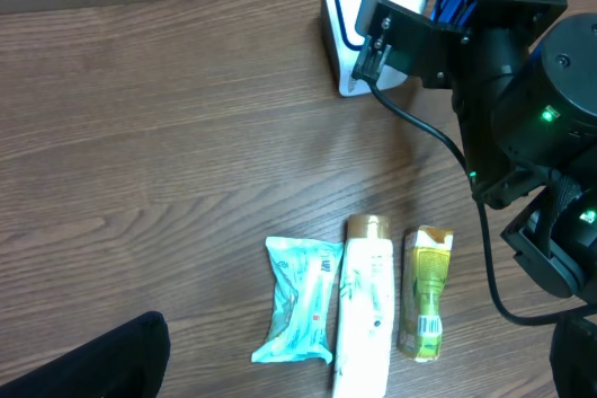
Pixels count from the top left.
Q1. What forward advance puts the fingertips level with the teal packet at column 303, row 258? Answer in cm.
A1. ~25 centimeters

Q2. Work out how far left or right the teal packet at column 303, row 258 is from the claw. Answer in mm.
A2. left: 53 millimeters

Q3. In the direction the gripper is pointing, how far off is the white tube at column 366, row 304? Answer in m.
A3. ~0.22 meters

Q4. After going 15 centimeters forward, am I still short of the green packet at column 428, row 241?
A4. yep

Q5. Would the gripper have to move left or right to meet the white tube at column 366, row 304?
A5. right

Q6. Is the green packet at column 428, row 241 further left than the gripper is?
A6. nope

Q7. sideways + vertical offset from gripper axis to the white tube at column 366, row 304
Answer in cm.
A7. right: 1 centimeter, then down: 18 centimeters

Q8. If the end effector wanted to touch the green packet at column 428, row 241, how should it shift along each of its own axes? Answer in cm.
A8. right: 8 centimeters, then down: 13 centimeters, then forward: 25 centimeters

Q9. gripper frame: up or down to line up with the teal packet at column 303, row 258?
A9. down

